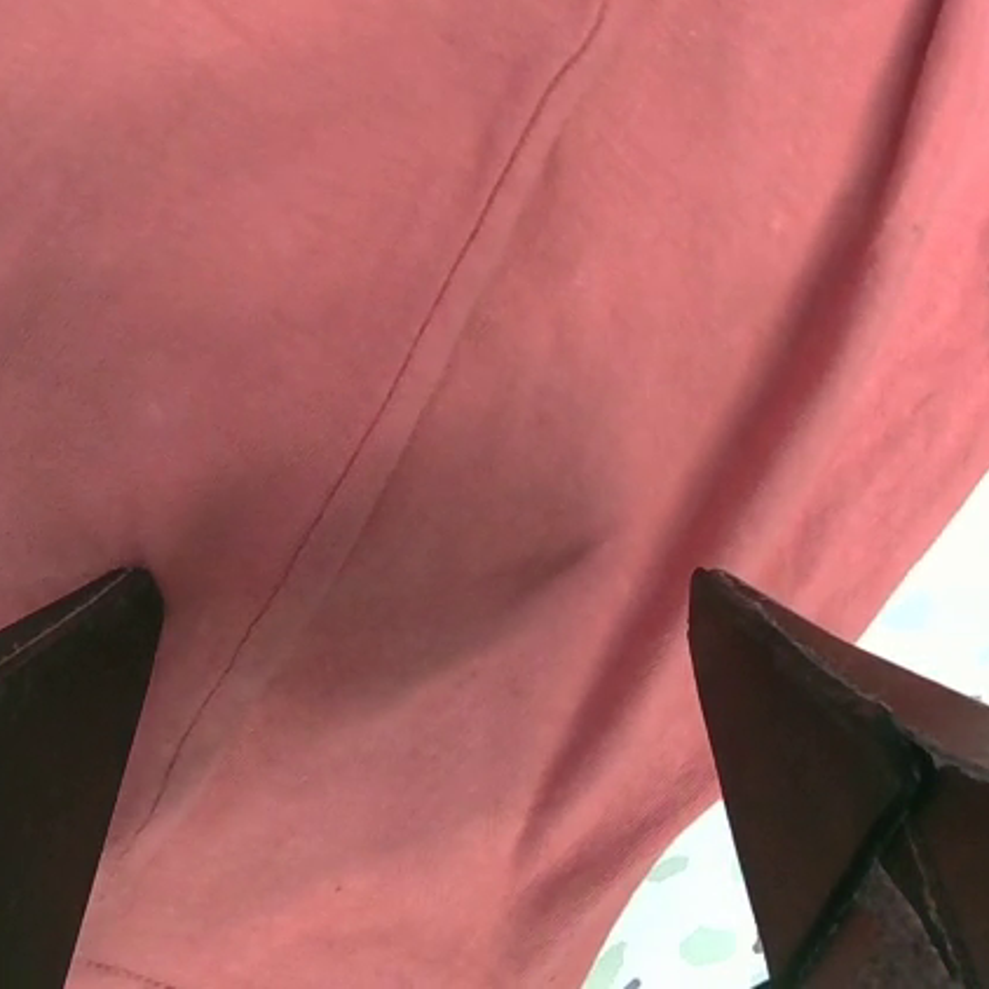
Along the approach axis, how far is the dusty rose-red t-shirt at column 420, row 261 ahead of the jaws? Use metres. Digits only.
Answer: 0.04
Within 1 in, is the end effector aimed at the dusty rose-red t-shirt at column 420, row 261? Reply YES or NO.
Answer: NO
